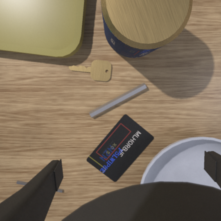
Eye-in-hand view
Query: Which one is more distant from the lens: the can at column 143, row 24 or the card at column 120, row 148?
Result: The card, I'd say.
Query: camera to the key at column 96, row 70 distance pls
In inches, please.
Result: Estimated at 11.2 in.
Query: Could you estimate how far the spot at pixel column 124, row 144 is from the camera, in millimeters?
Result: Estimated at 304 mm.
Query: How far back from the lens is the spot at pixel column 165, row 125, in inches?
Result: The depth is 11.8 in.
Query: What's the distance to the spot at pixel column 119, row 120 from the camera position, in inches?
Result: Estimated at 11.7 in.
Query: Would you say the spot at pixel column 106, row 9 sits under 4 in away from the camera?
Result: No
